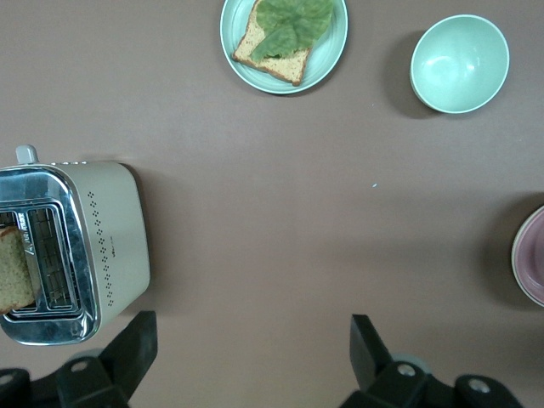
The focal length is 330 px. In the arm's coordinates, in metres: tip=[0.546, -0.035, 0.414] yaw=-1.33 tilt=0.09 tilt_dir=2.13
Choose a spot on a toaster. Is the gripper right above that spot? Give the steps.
Toaster: pixel (76, 247)
Spot straight below the gripper: (289, 215)
Error right in the image ~ -0.273 m
Error up in the image ~ -0.015 m
Image right, in the arm's axes = (cos(yaw), sin(yaw)) = (cos(-1.33), sin(-1.33)) = (0.238, -0.971)
Image up, in the arm's axes = (-sin(yaw), cos(yaw)) = (0.971, 0.238)
Move = error right * image right + error up * image up = -0.273 * (0.238, -0.971) + (-0.015) * (0.971, 0.238) = (-0.080, 0.262) m
New position = tip + move = (0.546, -0.035) + (-0.080, 0.262) = (0.466, 0.227) m
Distance to move = sqrt((-0.080)**2 + 0.262**2) = 0.274 m
Lined up (within 0.02 m)? 0.274 >= 0.02, so no
